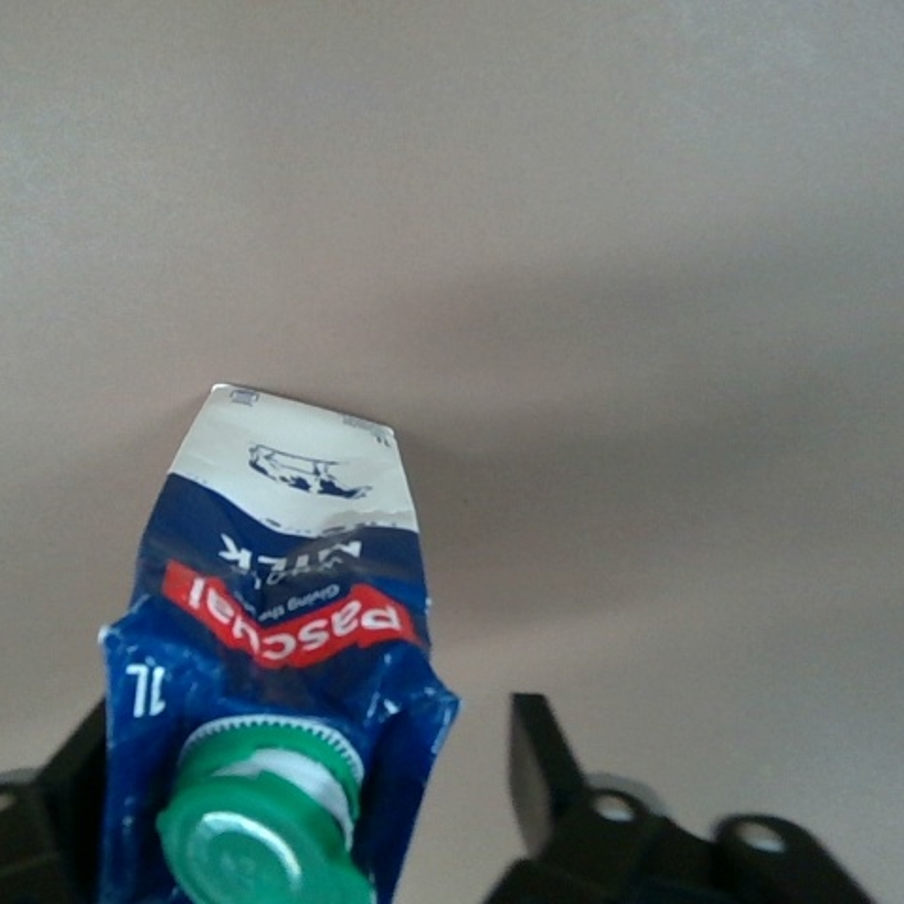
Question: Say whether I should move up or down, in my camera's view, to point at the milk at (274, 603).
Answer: Needs to go up.

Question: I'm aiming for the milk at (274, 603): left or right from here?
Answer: Left, as far as I can tell.

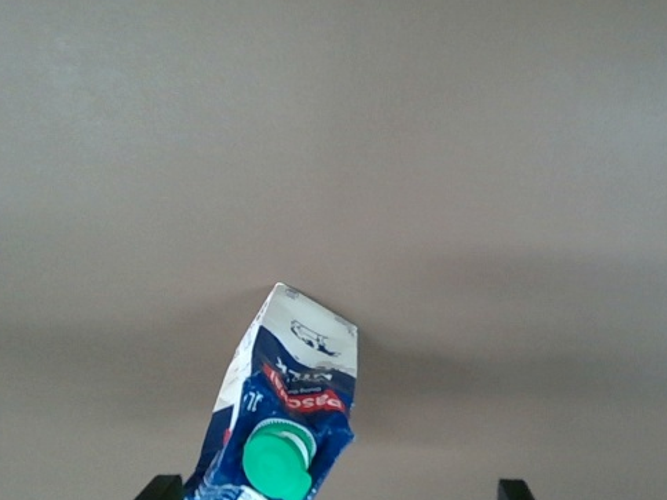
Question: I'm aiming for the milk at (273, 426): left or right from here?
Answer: Left, as far as I can tell.

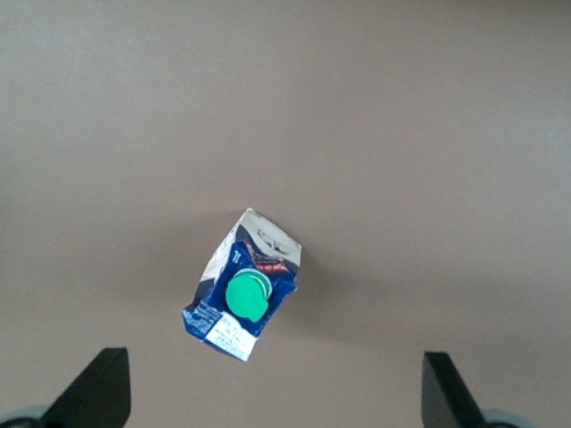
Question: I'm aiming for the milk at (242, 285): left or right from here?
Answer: Left, as far as I can tell.

